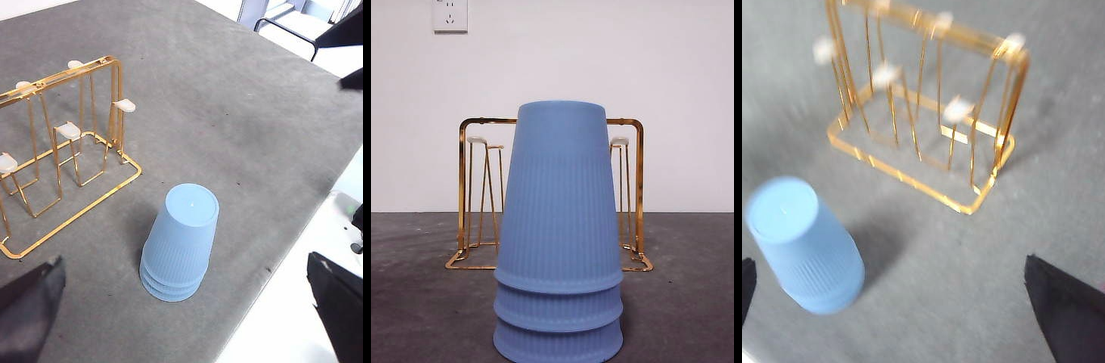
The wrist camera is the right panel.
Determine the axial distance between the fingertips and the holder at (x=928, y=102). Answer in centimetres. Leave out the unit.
43.5

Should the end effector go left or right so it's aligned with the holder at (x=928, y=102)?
right

